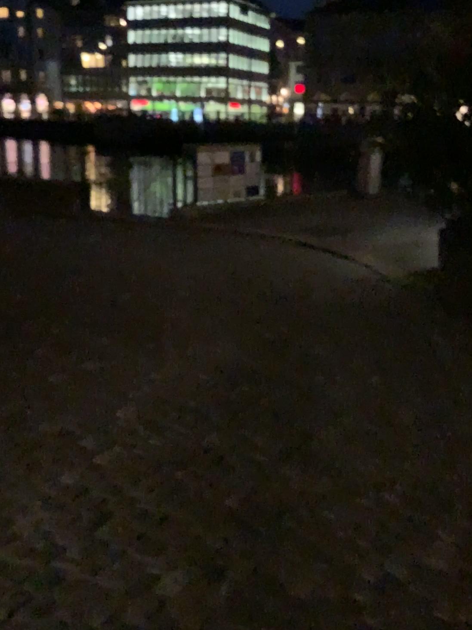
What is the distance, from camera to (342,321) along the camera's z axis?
4864mm

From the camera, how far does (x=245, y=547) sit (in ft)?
7.44

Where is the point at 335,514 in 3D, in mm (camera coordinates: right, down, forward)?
(354, 704, 2462)

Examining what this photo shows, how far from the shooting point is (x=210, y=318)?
192 inches

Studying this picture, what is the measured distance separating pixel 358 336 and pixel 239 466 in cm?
193

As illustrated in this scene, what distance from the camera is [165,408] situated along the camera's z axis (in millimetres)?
3355

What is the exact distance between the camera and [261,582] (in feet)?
6.89

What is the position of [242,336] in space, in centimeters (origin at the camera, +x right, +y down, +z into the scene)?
(4, 14, 446)

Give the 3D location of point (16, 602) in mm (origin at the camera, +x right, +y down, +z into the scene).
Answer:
(-614, 803, 2002)

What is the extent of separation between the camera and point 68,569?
2.14 m

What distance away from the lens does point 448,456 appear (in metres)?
2.91

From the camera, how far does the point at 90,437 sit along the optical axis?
9.94 feet

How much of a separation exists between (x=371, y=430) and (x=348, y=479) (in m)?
0.49

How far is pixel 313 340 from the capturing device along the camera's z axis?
4.42 metres

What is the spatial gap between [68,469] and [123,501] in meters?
0.34
